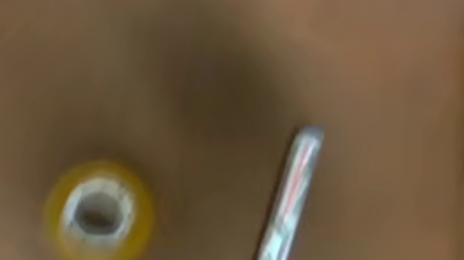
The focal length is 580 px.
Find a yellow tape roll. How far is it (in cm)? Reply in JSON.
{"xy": [98, 204], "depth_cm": 31.2}
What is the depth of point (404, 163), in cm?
36.0
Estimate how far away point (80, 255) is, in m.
0.295
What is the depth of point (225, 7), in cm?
38.0
